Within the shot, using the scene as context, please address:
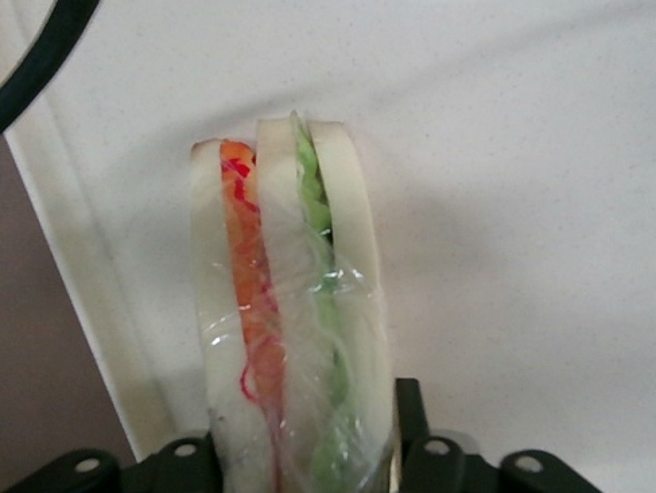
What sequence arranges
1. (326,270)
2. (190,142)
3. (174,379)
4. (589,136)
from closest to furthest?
(326,270), (589,136), (190,142), (174,379)

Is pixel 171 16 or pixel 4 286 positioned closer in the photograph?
pixel 171 16

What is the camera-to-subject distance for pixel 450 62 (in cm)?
15.3

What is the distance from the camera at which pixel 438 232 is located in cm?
16.8

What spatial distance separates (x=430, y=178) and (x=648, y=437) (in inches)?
4.73

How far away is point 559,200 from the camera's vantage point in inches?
6.23

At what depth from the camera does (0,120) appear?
17.8cm

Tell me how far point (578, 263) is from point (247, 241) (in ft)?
0.347

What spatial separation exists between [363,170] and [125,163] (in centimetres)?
7.9

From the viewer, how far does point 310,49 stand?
0.520 ft

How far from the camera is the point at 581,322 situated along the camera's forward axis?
0.168 meters

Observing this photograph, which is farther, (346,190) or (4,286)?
(4,286)

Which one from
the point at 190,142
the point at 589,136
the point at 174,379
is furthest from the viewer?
the point at 174,379

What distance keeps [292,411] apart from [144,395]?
0.344 ft

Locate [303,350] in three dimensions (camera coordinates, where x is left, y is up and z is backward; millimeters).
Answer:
(5, -24, -121)

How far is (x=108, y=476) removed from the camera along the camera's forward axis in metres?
0.110

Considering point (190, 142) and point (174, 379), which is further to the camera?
point (174, 379)

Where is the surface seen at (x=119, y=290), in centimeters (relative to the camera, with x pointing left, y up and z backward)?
(7.4, -1.5, -19.2)

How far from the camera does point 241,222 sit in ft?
0.441

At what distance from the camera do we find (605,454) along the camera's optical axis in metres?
0.180

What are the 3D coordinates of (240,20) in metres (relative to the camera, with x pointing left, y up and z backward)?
(0.026, 0.069, -0.160)

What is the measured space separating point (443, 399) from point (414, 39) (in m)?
0.121

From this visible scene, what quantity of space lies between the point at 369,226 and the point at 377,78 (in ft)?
0.172
